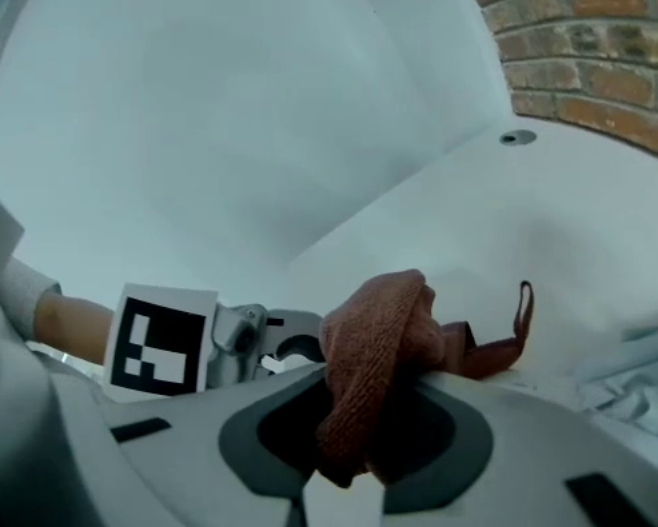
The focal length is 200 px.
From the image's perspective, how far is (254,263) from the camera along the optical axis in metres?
0.509

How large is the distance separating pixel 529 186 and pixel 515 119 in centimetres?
25.0

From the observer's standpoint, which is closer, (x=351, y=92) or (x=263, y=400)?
(x=263, y=400)

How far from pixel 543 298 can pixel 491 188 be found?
17.3cm

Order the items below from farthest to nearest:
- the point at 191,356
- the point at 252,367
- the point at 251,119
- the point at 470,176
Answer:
the point at 251,119, the point at 470,176, the point at 252,367, the point at 191,356

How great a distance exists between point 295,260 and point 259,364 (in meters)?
0.322

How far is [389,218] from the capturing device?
0.324 m

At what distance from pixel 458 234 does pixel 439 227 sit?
31 millimetres

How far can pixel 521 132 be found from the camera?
230mm

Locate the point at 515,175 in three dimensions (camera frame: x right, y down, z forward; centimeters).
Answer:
(25.3, -12.7, 19.7)

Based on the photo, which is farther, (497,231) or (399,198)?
(399,198)

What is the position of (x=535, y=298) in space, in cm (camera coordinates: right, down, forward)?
(17.4, 2.9, 11.8)

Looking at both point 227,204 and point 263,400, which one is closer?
point 263,400

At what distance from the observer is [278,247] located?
47.9 centimetres

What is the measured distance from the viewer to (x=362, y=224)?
363mm

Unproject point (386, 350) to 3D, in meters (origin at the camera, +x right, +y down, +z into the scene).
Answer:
(0.023, 0.036, 0.078)

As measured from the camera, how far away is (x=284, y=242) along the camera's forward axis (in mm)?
469

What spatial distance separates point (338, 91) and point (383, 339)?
1.286 feet

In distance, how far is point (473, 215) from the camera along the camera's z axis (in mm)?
213

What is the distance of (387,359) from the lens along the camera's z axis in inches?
3.00

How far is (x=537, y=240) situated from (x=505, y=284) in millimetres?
63

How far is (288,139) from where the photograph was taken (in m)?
0.348

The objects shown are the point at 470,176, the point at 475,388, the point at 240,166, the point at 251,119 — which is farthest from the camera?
the point at 240,166
